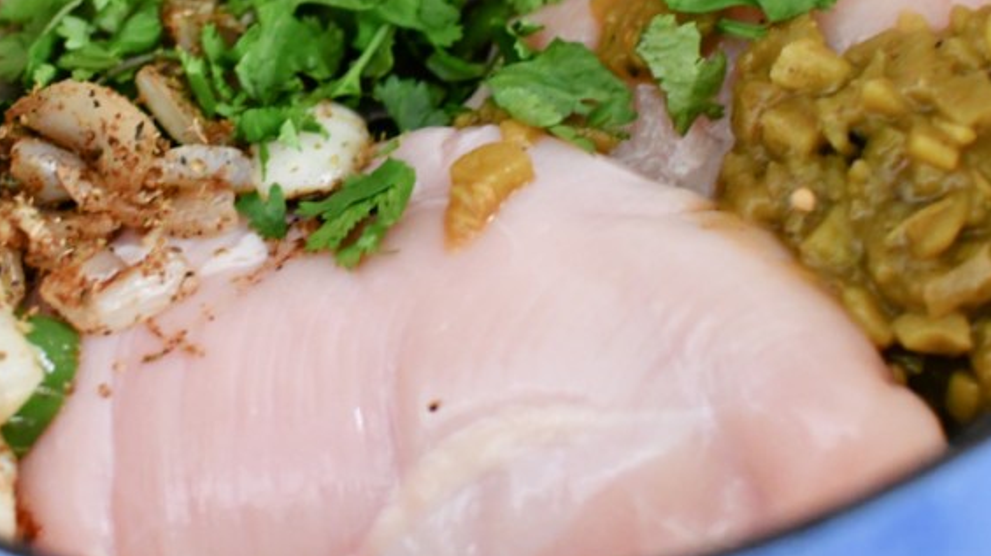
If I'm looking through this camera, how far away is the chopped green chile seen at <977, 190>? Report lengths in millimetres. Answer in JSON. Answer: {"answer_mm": 399}
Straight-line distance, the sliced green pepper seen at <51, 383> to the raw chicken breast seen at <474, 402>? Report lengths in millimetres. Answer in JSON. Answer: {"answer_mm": 77}
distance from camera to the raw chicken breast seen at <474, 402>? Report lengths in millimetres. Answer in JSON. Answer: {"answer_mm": 400}
